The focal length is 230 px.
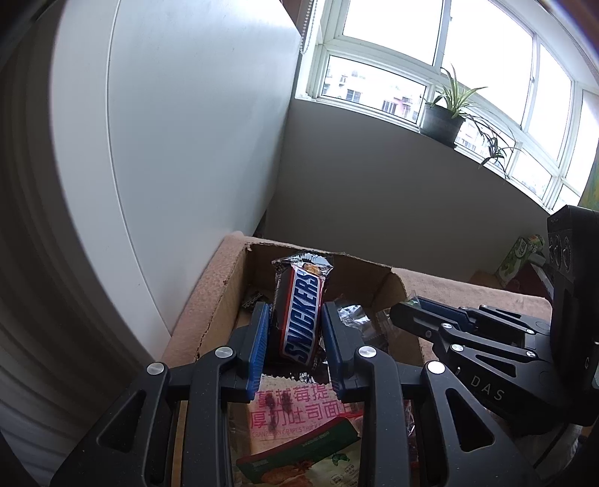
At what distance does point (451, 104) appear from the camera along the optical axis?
0.496 m

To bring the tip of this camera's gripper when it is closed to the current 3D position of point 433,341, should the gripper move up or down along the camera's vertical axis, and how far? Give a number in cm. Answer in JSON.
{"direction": "down", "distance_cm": 2.1}

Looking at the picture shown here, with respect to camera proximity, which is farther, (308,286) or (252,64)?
(252,64)

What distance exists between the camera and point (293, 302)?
0.120m

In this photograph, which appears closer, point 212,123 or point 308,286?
point 308,286

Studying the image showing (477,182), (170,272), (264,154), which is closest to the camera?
(170,272)

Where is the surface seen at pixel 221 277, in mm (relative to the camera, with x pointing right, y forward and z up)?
(-92, 277, -35)

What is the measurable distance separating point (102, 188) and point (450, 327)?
0.206 m

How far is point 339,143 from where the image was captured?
63.4 centimetres

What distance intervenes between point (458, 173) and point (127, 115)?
85.3 centimetres

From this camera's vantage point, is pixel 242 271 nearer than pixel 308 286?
No

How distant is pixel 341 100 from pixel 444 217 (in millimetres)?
928

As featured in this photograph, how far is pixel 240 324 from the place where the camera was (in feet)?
0.714

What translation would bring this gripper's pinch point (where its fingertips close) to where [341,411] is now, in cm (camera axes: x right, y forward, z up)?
(3.3, 0.0, -8.0)

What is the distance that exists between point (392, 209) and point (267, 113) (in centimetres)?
53.3

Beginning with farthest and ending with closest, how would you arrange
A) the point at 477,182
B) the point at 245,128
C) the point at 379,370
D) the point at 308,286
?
1. the point at 477,182
2. the point at 245,128
3. the point at 308,286
4. the point at 379,370

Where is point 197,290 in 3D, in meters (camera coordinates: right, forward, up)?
(-0.116, 0.252, -0.049)

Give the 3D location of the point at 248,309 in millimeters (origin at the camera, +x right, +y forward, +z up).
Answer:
(-50, 233, -63)

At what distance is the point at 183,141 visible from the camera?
162mm

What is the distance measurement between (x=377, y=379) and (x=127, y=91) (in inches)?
6.97

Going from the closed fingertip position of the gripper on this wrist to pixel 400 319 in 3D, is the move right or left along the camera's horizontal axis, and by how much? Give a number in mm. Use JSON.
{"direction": "right", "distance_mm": 74}

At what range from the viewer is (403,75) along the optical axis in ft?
3.195

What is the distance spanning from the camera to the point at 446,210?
698mm

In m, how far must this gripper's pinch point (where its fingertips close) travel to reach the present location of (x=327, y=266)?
0.034

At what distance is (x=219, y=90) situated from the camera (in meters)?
0.189

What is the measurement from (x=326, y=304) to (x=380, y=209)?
703 millimetres

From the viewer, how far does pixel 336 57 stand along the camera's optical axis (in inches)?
39.25
